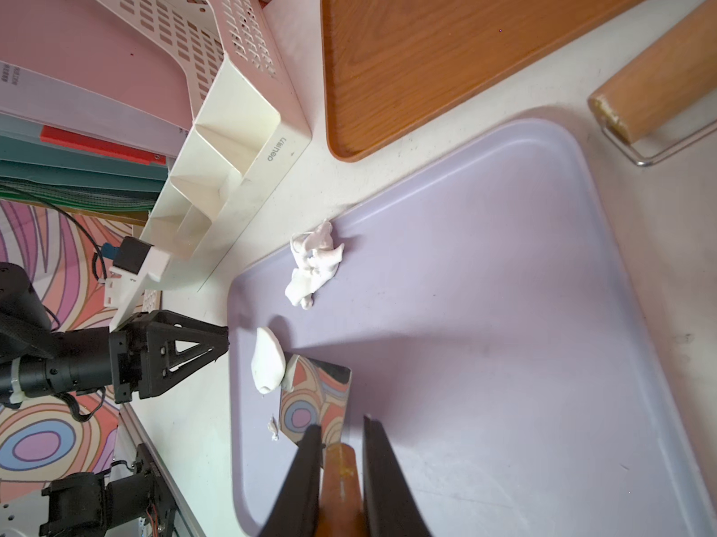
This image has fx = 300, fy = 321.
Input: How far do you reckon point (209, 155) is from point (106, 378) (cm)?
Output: ~25.4 cm
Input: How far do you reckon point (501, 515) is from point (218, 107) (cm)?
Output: ~40.5 cm
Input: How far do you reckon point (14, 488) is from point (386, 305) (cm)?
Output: ~90.4 cm
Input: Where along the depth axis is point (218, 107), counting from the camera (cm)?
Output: ~32.3 cm
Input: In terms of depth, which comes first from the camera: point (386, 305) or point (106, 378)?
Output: Point (386, 305)
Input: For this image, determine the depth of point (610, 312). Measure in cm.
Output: ~15.4 cm
